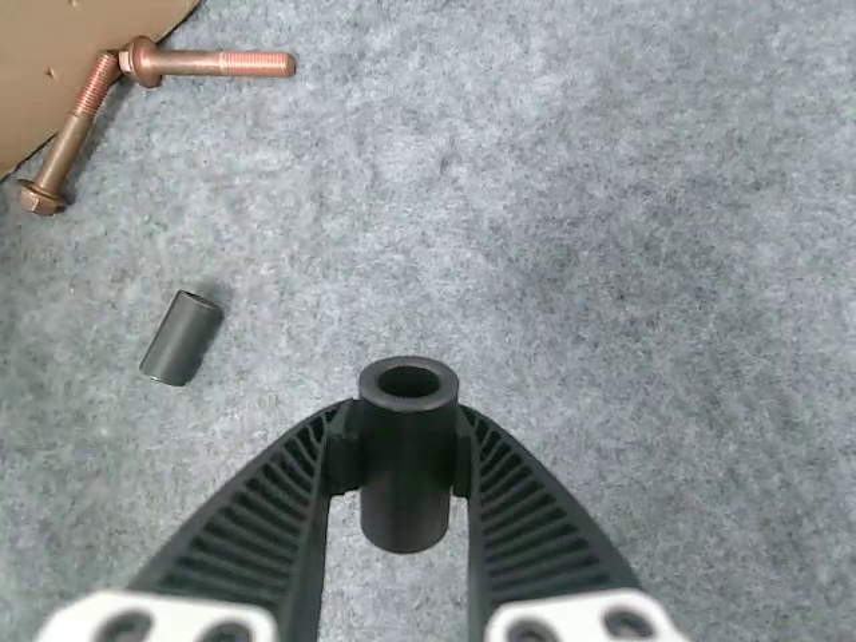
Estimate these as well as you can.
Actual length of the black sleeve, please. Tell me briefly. It's 42 mm long.
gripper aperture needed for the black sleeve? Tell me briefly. Roughly 20 mm.
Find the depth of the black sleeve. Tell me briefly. Its depth is about 119 mm.
